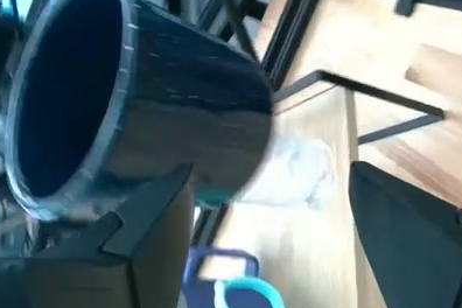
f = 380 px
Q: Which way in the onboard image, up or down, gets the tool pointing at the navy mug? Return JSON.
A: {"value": "up"}
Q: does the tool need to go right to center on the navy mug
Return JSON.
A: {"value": false}
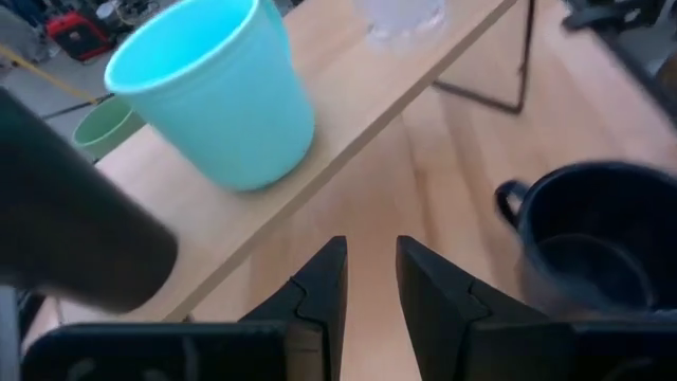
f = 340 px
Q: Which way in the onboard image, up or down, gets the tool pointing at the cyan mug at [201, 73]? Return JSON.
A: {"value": "up"}
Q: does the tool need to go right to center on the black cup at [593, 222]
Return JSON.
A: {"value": true}
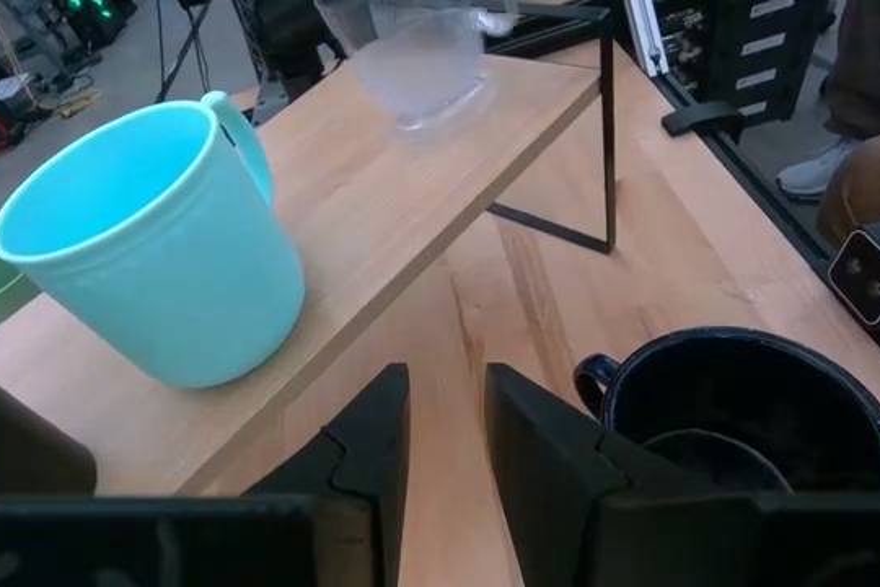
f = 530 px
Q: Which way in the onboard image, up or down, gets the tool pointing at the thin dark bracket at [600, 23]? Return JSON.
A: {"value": "up"}
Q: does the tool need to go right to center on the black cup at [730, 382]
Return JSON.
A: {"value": true}
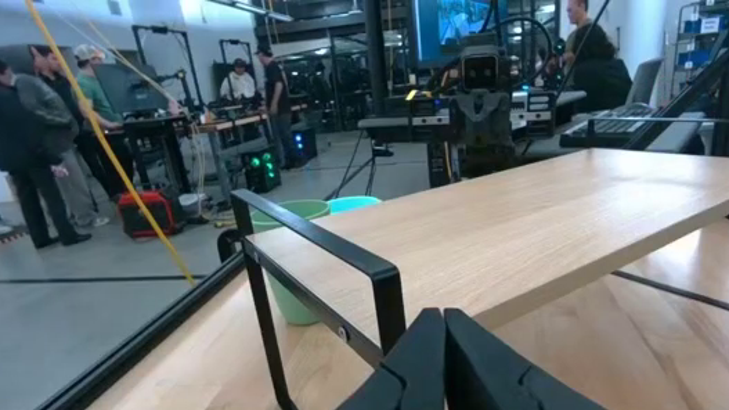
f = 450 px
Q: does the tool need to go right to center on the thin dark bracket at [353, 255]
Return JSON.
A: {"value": false}
